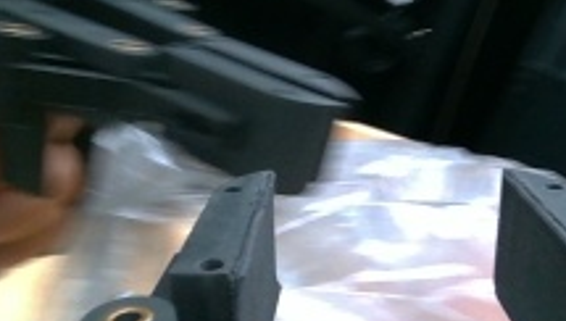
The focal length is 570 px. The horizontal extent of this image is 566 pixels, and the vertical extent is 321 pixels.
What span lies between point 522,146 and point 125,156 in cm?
163.5

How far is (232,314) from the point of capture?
0.07 metres

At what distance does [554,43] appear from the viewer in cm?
229.2

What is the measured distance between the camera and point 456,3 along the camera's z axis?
150.3 centimetres

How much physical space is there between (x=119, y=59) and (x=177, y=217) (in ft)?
0.13

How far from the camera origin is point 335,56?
62.34 inches

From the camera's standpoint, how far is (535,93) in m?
1.58

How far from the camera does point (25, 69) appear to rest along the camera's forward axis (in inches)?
5.22

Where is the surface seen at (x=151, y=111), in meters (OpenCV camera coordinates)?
(-0.030, -0.011, 0.136)

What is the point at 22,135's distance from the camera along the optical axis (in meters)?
0.15

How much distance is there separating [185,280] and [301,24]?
4.830 ft

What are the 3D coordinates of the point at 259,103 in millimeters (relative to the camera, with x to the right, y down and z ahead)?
(-5, -13, 134)

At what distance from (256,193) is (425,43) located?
61.28 inches

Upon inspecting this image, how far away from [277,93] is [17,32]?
0.198 ft

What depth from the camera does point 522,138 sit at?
1608 mm

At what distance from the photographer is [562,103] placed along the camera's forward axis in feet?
5.03

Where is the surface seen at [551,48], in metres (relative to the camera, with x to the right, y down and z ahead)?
(1.122, -0.468, 2.295)

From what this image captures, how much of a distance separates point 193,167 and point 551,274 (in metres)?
0.09
